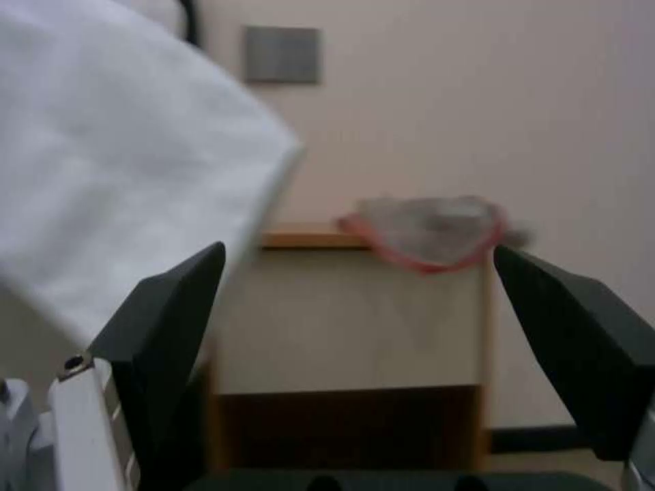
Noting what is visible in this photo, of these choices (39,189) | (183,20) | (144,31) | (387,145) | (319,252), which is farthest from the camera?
(387,145)

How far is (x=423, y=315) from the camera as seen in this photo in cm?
45.9

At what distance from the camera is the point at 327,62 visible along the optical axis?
760 millimetres

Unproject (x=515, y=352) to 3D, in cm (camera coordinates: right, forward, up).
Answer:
(46.5, 81.8, -19.7)

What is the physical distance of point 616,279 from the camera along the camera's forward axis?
0.818 metres

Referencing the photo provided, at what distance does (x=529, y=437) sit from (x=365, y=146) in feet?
2.233

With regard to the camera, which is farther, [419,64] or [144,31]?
[419,64]

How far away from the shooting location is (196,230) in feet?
0.520

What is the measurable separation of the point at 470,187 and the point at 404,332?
449 mm

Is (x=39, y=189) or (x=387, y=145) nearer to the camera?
(x=39, y=189)

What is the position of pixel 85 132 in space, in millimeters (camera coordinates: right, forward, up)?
(-109, 149, 39)

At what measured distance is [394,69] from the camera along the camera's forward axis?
2.519 ft

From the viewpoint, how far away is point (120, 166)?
6.06 inches

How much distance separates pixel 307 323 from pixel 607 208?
2.669 feet

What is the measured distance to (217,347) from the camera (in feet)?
1.465

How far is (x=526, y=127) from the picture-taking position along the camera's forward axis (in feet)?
2.588

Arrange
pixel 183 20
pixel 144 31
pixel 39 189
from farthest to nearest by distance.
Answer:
pixel 183 20, pixel 144 31, pixel 39 189

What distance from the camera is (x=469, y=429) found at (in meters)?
0.505

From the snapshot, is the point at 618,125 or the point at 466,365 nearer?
the point at 466,365

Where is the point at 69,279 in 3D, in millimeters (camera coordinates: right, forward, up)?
(-107, 136, -10)

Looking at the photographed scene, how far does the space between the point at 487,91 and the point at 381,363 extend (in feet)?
1.939

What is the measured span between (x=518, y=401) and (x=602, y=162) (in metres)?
0.485

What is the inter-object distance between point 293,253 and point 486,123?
589mm
